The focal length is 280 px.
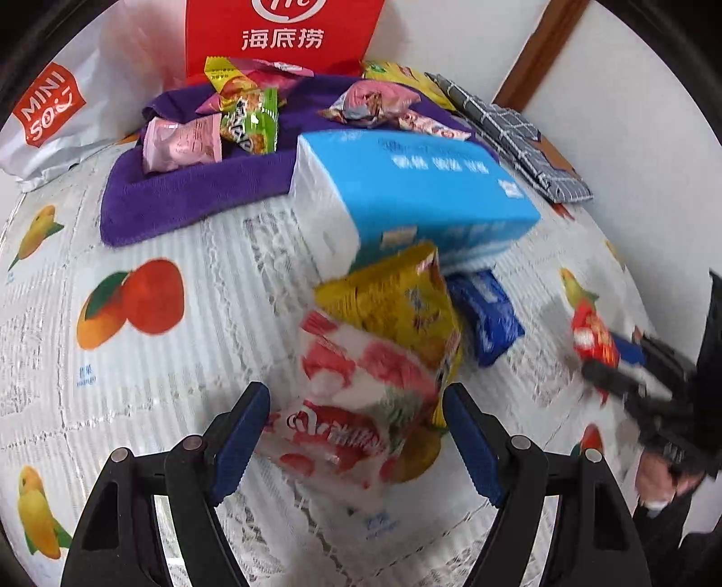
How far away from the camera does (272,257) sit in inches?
6.17

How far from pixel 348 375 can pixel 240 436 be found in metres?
0.044

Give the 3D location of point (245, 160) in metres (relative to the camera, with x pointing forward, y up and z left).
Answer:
(0.141, 0.094, 0.067)

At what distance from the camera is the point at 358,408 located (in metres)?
0.098

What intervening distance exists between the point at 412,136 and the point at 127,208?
18.6 cm

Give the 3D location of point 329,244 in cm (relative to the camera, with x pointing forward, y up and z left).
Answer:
(13.4, 3.4, 1.3)

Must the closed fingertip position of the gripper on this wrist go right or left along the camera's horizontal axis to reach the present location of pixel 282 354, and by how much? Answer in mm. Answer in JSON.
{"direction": "left", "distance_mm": 36}

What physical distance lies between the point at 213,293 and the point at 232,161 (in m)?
0.080

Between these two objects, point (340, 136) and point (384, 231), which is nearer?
point (384, 231)

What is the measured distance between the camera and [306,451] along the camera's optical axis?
101mm

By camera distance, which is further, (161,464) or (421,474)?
(421,474)

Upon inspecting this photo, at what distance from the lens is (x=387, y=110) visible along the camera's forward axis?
22.8 cm

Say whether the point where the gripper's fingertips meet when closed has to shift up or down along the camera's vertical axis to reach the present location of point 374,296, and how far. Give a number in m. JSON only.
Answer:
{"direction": "up", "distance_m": 0.042}

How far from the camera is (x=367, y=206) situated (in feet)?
0.367

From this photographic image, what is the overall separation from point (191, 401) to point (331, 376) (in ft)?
0.237

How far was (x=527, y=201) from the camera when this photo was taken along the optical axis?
161mm

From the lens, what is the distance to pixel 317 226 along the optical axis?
0.473 feet

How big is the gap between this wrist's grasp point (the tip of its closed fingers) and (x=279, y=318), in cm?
5.3

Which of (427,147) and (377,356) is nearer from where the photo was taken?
(377,356)

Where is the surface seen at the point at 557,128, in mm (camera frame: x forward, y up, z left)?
(404, 428, -464)

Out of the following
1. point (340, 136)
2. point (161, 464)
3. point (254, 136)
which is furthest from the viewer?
point (254, 136)

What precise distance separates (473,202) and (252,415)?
0.487 ft

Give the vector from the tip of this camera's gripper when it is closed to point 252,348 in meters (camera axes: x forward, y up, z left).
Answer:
(0.000, 0.017, 0.052)

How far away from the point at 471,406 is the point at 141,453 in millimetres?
149

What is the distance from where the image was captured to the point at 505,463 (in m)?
0.063

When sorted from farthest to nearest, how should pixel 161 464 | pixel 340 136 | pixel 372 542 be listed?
1. pixel 340 136
2. pixel 372 542
3. pixel 161 464

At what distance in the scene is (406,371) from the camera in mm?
104
